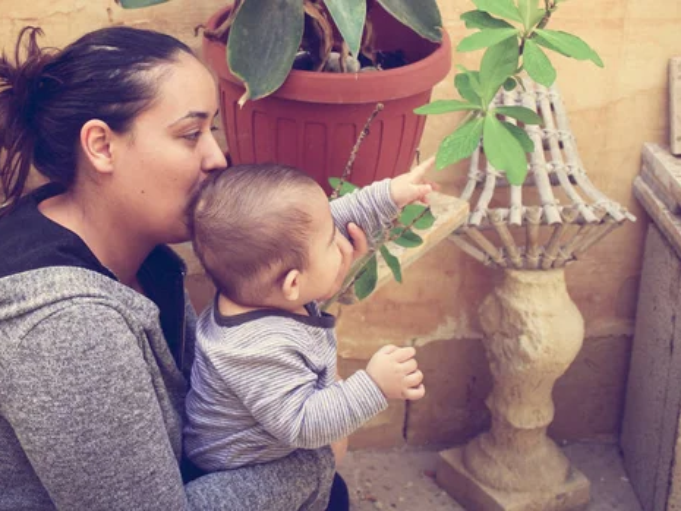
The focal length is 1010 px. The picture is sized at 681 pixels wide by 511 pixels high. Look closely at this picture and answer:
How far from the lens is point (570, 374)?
2.61 m

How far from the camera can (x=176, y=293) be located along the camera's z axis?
1.69 m

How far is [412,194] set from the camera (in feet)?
5.08

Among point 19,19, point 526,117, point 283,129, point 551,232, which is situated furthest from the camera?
point 551,232

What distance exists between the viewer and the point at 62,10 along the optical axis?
6.60ft

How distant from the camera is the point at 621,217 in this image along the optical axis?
2142 mm

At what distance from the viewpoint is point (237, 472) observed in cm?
150

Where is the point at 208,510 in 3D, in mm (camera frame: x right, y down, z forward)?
(-188, 363, 1430)

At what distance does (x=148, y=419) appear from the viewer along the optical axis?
1330mm

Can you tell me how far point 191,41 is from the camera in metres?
2.06

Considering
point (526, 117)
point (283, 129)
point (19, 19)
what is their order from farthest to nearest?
point (19, 19)
point (283, 129)
point (526, 117)

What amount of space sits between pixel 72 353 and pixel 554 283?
49.8 inches

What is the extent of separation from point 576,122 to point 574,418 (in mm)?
827

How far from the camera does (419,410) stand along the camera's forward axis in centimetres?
261

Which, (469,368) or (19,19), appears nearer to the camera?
(19,19)

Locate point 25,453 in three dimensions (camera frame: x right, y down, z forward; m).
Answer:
(-0.42, 0.26, 1.33)

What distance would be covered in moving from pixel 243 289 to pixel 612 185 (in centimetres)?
126

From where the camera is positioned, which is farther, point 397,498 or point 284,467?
point 397,498

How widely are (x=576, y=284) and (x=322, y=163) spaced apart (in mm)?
1032

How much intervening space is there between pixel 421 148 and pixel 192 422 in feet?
3.24

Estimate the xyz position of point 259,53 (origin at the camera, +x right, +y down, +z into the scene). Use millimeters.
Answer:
(-123, -310, 1541)

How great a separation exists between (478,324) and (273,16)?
1.21m
